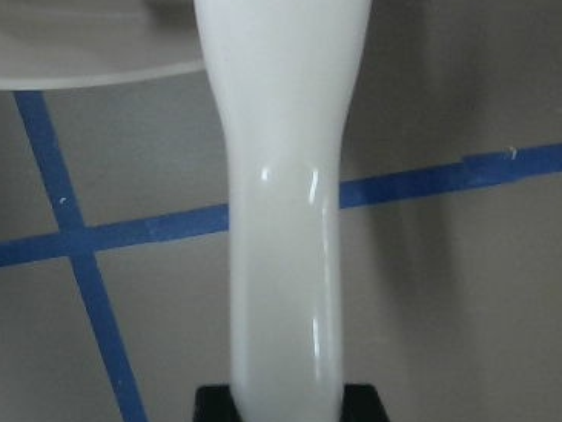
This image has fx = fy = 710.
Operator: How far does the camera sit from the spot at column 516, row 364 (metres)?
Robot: 0.265 m
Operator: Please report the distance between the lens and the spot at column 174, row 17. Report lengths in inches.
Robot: 8.5 in
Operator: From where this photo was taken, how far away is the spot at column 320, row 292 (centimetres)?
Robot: 13.3 cm
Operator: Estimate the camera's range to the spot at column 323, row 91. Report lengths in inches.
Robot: 5.2 in
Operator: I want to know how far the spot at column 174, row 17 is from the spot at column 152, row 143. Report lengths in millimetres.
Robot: 43 mm
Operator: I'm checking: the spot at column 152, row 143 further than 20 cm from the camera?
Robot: yes
